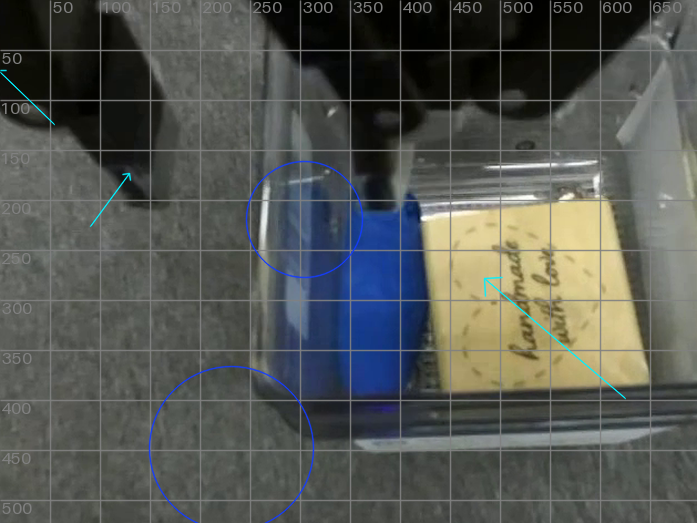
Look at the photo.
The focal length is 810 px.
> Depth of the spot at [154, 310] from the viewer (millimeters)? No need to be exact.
265
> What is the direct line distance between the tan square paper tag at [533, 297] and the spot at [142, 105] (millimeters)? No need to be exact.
104
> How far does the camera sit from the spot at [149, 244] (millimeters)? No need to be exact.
274
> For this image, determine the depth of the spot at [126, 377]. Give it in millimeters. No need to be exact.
257
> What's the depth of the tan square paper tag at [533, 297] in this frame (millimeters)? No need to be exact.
201
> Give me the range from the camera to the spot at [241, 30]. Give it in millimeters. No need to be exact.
306
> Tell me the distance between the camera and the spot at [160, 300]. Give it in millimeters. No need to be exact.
266
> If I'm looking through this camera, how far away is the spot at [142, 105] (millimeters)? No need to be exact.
155
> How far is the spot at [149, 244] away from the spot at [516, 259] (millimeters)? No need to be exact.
129
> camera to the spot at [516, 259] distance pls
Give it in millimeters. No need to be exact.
205
